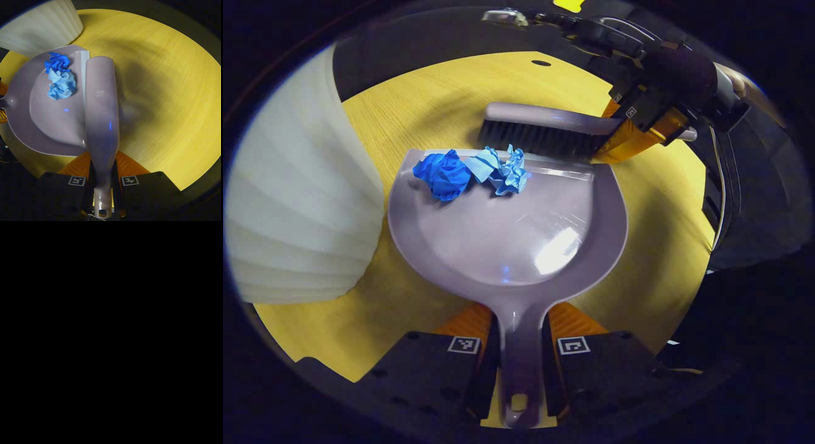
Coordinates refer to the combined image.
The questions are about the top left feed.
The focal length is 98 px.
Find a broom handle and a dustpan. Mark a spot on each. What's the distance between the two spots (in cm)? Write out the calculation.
Broom handle: at (101, 122), depth ≈ 10.3 cm
Dustpan: at (42, 116), depth ≈ 19.0 cm
Gap in the image plane ≈ 13.1 cm
Depth gap = 19.0 - 10.3 = 8.7 cm
Total distance = √(gap in the image plane² + depth gap²) = √(13.1² + 8.7²) = 15.7 cm
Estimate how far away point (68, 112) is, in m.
0.181
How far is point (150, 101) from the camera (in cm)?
16.5
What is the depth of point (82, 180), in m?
0.064
